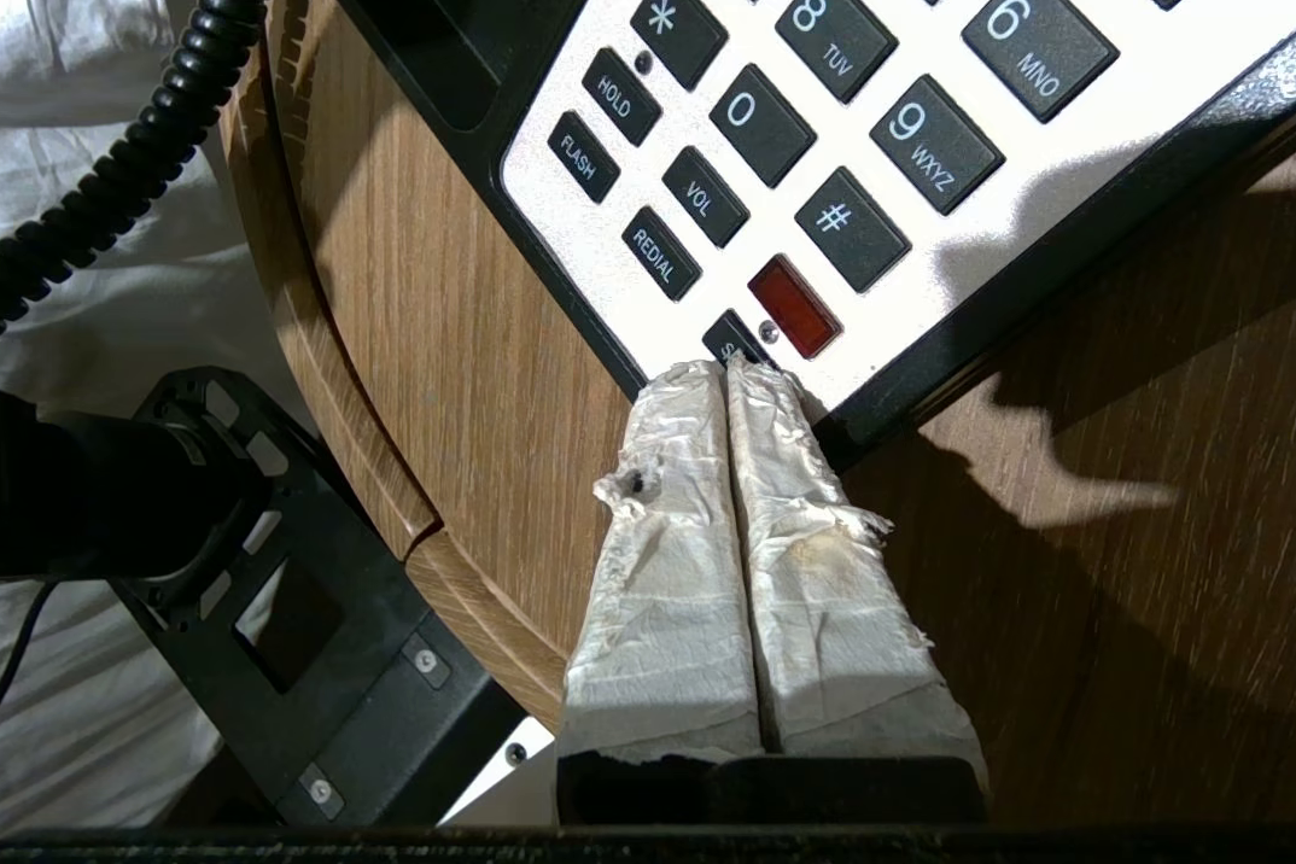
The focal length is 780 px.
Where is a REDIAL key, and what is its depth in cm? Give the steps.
Pixel: (660, 254)
Endpoints: (633, 219), (688, 288)
Size in pixels = √((688 − 633)² + (288 − 219)²) = 88 px
Actual size ≈ 1.5 cm
Depth = focal length × actual size ÷ size in pixels = 780 × 1.5 ÷ 88 = 13.3 cm
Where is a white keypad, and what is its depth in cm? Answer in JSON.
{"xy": [933, 254], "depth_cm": 10.3}
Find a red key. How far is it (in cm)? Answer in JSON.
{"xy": [795, 307], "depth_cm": 11.7}
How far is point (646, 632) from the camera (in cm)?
7.7
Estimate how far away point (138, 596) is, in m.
0.450
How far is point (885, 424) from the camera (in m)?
0.112
